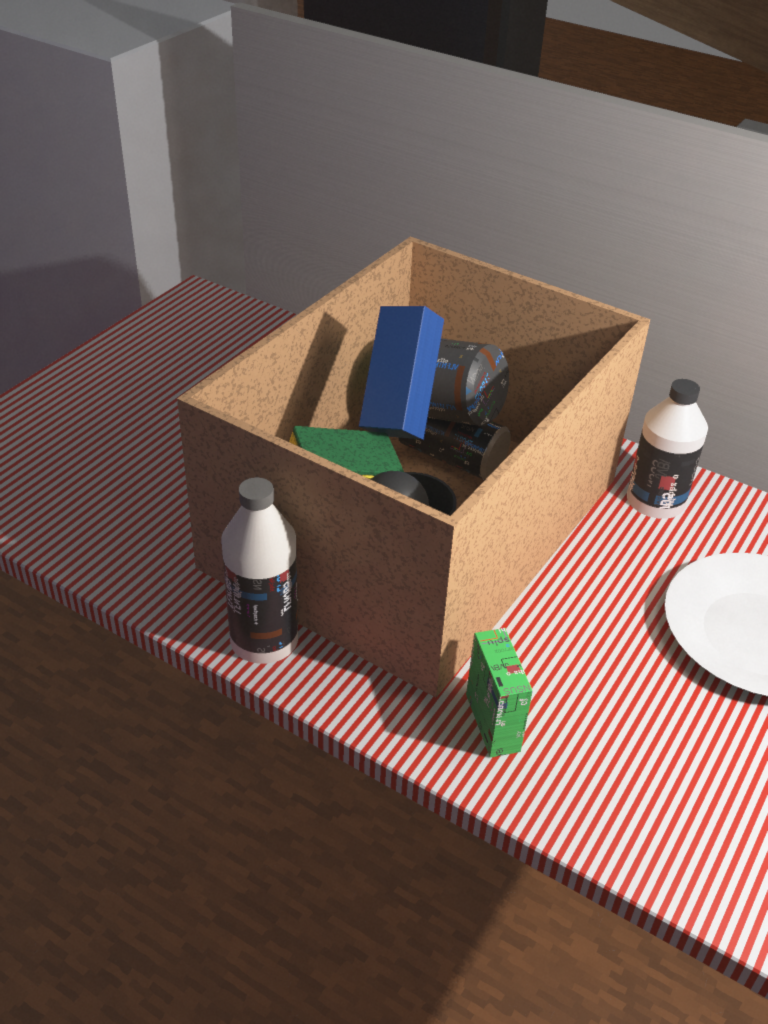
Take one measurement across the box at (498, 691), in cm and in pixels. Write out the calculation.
True size ≈ 11.3 cm
Opposite edges: (477, 633), (520, 749)
Size in pixels = √((520 - 477)² + (749 - 633)²) = 124 px
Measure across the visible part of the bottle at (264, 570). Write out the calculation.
True size ≈ 6.6 cm
Opposite edges: (224, 572), (296, 569)
Size in pixels = √((296 - 224)² + (572 - 569)²) = 72 px
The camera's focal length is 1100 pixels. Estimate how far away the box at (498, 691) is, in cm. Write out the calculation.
Distance = focal length · true size / size in pixels = 1100 · 11.3 / 124 = 100.2 cm
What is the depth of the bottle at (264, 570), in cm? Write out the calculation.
Distance = focal length · true size / size in pixels = 1100 · 6.6 / 72 = 100.8 cm
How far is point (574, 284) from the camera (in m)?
1.434
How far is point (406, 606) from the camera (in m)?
0.991
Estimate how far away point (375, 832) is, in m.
1.937
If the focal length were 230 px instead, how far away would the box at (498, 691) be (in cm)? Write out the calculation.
Distance = focal length · true size / size in pixels = 230 · 11.3 / 124 = 21.0 cm
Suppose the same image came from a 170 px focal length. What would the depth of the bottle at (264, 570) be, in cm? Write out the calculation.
Distance = focal length · true size / size in pixels = 170 · 6.6 / 72 = 15.6 cm
